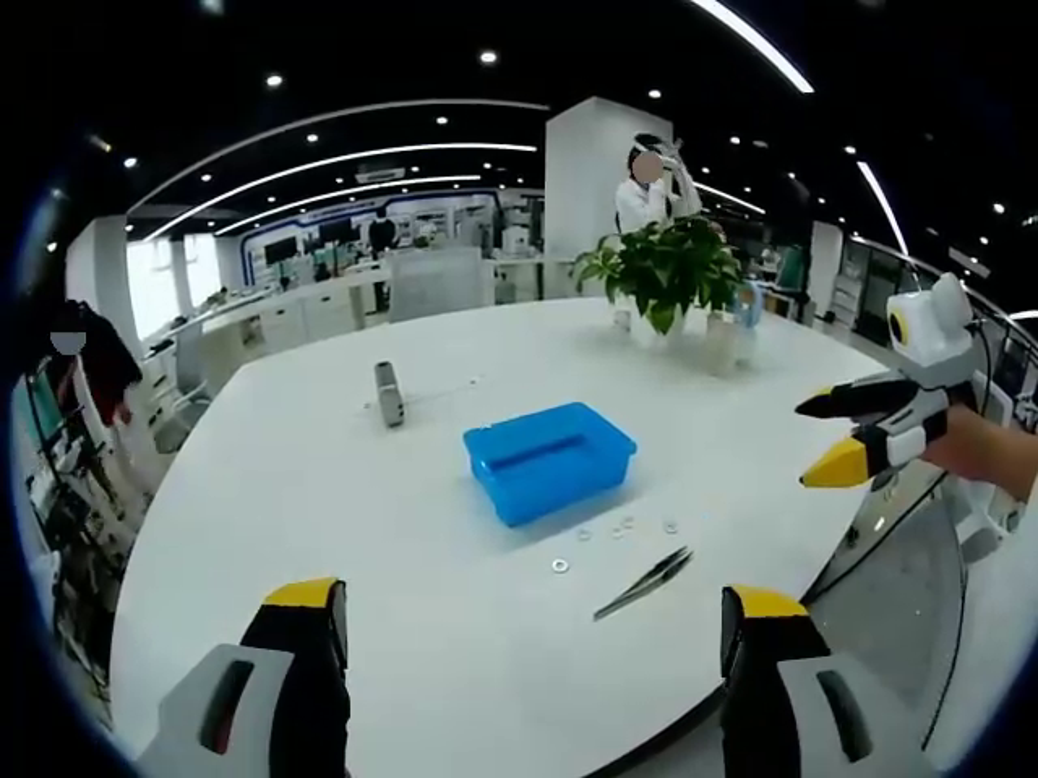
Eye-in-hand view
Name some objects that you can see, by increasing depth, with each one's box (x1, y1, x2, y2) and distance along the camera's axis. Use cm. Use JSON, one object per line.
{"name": "metal tweezers", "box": [594, 546, 694, 621], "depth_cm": 29.6}
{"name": "blue plastic box", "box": [464, 402, 637, 527], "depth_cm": 42.4}
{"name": "gray metal object", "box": [375, 361, 404, 428], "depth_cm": 47.6}
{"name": "green potted plant", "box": [574, 216, 741, 336], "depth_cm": 61.0}

